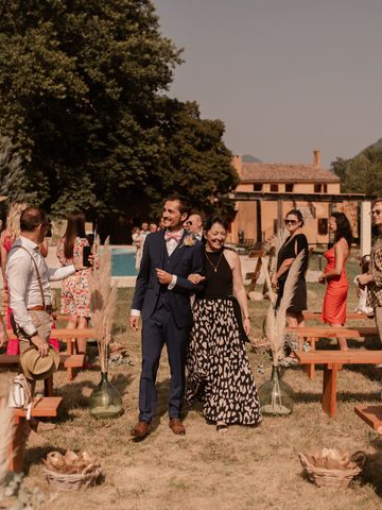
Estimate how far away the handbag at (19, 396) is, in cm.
470.3
